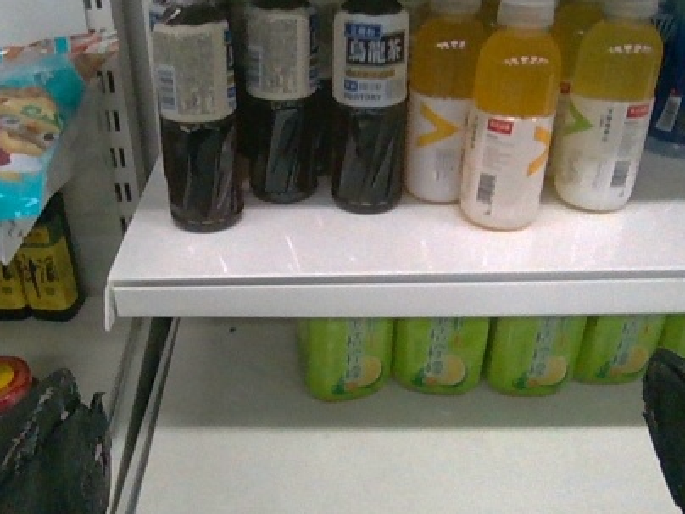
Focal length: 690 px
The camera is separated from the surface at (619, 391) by 80.2 centimetres.
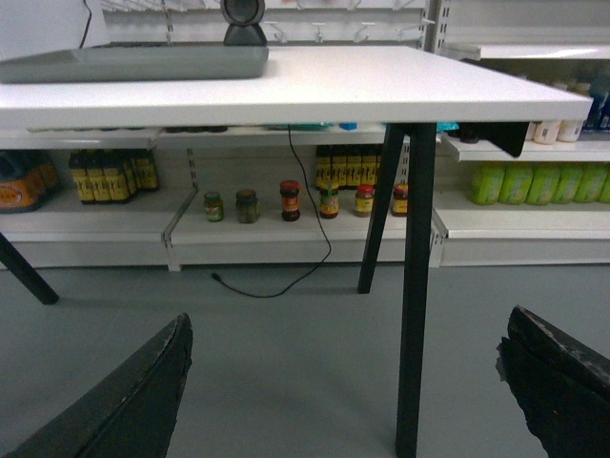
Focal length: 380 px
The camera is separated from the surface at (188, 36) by 135.0 centimetres.
